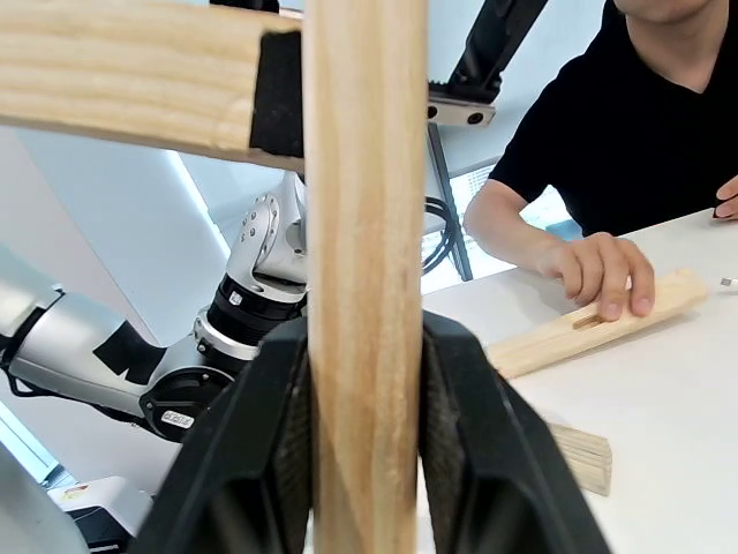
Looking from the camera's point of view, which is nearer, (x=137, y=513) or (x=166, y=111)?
(x=166, y=111)

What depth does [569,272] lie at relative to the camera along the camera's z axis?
387 millimetres

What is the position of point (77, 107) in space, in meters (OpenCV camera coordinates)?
(-0.068, -0.044, 0.081)

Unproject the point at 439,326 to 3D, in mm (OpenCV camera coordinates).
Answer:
(16, 6, 77)

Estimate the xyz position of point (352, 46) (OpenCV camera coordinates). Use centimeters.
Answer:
(-0.3, -4.8, 6.7)

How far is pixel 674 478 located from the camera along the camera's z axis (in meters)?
0.236

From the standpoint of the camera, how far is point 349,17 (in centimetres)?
6.6

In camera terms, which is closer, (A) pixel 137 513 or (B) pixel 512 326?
(B) pixel 512 326

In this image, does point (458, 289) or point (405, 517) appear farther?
point (458, 289)

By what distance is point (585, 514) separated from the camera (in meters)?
0.048

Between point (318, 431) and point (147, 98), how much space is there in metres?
0.085

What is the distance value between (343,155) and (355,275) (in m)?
0.024

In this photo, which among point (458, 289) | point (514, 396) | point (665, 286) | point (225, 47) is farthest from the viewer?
point (458, 289)

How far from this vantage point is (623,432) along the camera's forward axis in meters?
0.278

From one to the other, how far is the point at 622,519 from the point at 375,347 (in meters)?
0.265

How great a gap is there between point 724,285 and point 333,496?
497 millimetres

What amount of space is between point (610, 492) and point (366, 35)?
30.8 centimetres

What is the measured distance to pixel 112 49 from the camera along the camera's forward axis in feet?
0.262

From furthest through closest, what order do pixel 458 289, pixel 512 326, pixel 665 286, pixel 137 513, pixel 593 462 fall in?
1. pixel 137 513
2. pixel 458 289
3. pixel 512 326
4. pixel 665 286
5. pixel 593 462

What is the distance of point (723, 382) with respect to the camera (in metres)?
0.281

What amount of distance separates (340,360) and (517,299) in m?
0.480

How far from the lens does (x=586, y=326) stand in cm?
36.8

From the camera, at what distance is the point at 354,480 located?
0.072 m
